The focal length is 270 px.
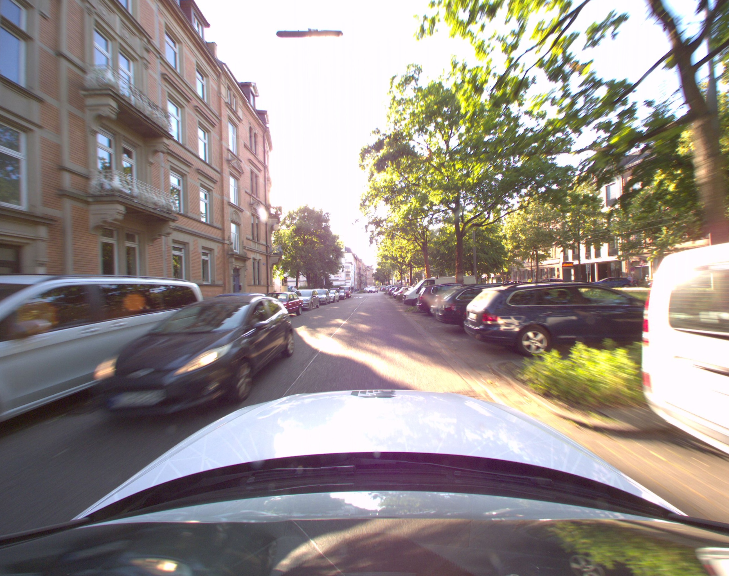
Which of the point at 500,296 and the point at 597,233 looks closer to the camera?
the point at 500,296

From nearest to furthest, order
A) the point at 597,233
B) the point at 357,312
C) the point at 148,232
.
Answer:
the point at 148,232
the point at 357,312
the point at 597,233

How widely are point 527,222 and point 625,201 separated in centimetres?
3242

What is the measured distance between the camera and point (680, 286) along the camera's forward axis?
2.24 m

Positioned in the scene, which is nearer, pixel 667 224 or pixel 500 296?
pixel 500 296

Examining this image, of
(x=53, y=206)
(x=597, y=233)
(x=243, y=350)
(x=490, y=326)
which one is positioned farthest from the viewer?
(x=597, y=233)

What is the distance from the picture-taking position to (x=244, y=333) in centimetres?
418

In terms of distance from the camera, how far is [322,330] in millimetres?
9849

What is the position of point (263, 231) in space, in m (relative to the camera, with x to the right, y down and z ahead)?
(-9.56, -4.82, 24.45)

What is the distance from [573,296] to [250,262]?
21297 millimetres

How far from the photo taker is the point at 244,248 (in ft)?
67.5

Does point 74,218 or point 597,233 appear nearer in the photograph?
point 74,218

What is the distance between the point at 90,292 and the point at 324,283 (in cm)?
6408

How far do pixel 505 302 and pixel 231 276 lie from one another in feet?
57.5

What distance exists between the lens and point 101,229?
386 inches

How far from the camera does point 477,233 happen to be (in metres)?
29.6

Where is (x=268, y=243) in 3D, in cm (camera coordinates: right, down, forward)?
(-941, -390, 2529)

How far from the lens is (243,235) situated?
2048cm

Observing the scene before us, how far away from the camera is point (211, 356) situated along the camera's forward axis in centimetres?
370

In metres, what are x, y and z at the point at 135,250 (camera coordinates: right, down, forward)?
(-9.92, -1.49, 11.56)

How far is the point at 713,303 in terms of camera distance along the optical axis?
2624mm

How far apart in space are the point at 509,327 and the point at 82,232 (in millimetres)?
13356

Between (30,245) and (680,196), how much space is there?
22674 mm
